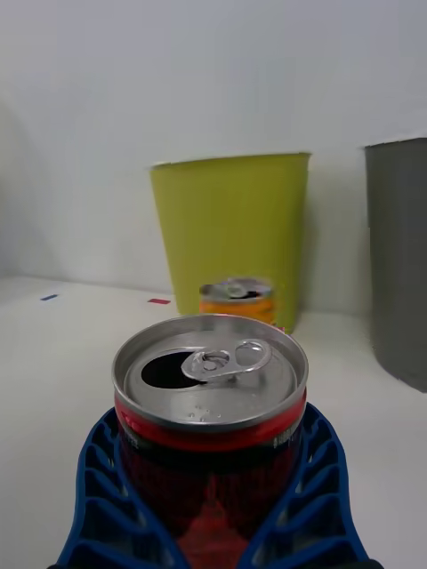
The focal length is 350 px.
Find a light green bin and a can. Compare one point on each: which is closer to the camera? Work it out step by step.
Light green bin: at (213, 220), depth ~ 36.9 cm
Can: at (257, 299), depth ~ 22.7 cm
Compare the depths: 22.7 < 36.9
Answer: can
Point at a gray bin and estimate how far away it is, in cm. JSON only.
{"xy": [396, 180], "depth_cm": 28.9}
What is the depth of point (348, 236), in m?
0.490
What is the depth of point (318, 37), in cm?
42.2
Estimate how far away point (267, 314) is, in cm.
23.1
